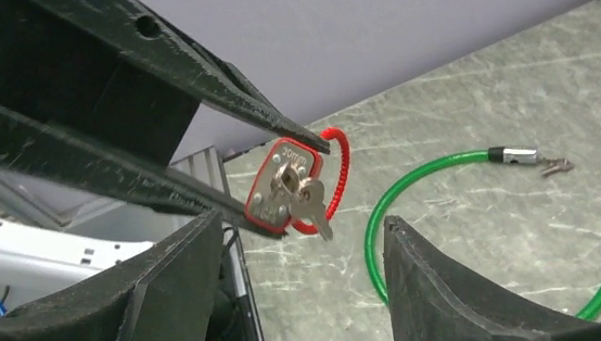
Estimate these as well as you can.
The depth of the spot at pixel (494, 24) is 75.6 centimeters.
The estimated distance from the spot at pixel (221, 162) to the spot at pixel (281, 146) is 61.5 centimeters.
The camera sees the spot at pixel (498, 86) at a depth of 68.6 centimeters.
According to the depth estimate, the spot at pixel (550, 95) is 64.9 centimeters from the camera.
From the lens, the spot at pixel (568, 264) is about 51.0 centimeters away.
